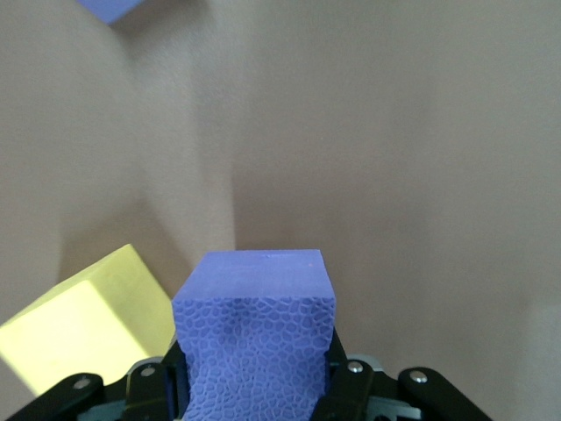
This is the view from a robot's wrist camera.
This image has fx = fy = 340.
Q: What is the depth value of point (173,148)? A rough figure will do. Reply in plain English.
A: Maybe 21 cm.
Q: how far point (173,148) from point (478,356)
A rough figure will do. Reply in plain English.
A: About 27 cm.
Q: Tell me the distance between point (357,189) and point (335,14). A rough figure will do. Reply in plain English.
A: They're about 11 cm apart.
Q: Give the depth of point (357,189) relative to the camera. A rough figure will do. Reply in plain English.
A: It's roughly 23 cm from the lens.
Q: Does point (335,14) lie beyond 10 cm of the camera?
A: yes
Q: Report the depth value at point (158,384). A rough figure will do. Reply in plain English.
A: Its depth is about 11 cm.
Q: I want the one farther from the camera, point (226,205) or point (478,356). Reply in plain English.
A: Point (478,356) is more distant.
